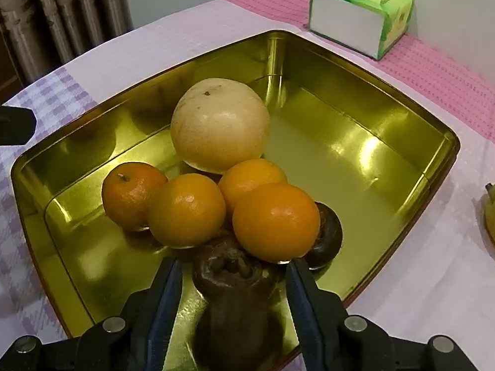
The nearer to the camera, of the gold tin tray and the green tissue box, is the gold tin tray.
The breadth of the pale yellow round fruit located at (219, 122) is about 0.059 m.
